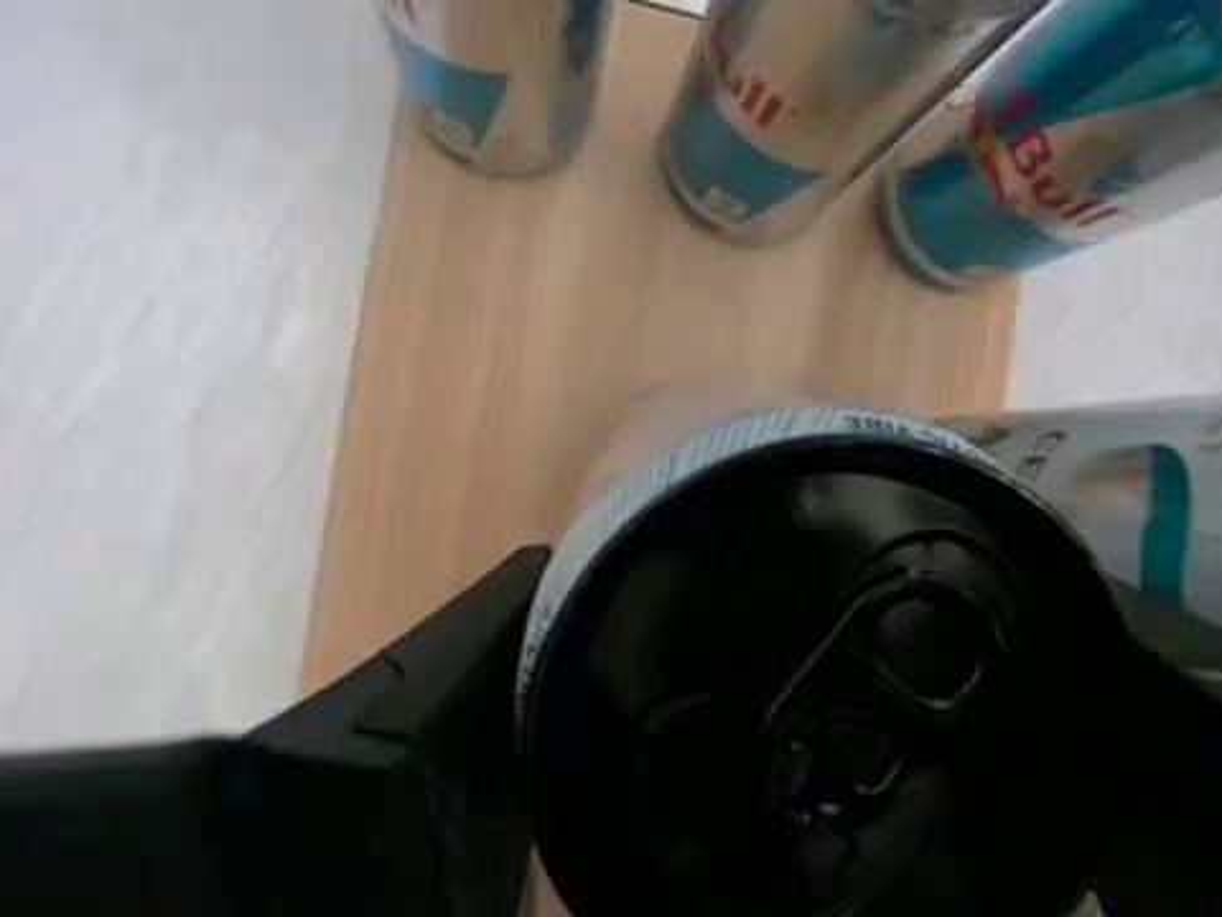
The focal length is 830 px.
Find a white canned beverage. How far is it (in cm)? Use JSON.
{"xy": [821, 594], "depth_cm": 7.4}
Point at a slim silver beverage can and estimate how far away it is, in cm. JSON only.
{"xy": [815, 77], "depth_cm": 15.2}
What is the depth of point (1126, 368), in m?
0.328
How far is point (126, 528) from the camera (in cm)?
25.3
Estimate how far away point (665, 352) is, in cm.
24.3
